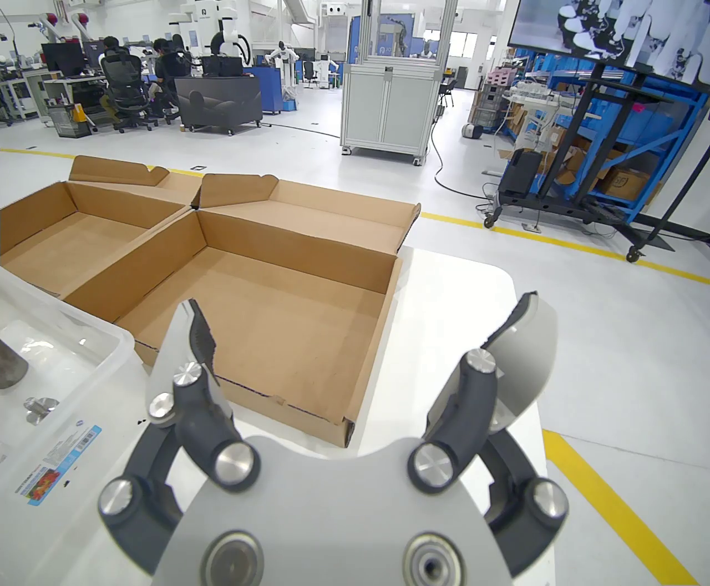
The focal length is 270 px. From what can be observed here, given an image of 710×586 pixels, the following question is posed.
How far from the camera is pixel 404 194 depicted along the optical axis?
7.027 feet

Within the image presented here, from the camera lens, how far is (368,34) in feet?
7.97

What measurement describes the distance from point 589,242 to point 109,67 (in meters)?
5.67

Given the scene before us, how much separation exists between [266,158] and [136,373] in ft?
9.97

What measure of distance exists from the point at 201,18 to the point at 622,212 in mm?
4989

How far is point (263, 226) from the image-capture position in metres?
0.39

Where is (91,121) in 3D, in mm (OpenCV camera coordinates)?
(-3625, -2288, 3526)

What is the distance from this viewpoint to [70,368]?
0.28 meters

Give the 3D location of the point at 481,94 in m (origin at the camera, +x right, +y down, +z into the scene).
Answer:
(1.947, -2.677, 3.626)

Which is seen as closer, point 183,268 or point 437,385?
point 437,385

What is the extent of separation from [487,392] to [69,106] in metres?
5.61

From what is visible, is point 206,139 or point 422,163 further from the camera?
point 206,139

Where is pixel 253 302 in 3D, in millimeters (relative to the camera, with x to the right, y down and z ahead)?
(-126, 28, 362)

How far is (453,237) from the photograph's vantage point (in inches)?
65.19

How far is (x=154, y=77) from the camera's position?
3855 mm

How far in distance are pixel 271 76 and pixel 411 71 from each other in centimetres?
333.8

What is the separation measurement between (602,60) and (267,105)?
15.601 feet

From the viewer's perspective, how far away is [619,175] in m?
1.69

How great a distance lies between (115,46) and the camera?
3307mm

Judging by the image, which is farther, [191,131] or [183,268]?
[191,131]

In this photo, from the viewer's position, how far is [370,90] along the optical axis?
7.894 ft

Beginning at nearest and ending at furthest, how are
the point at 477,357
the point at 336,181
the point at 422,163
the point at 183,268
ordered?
the point at 477,357 → the point at 183,268 → the point at 336,181 → the point at 422,163

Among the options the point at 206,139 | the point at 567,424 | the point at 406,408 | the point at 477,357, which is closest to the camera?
the point at 477,357
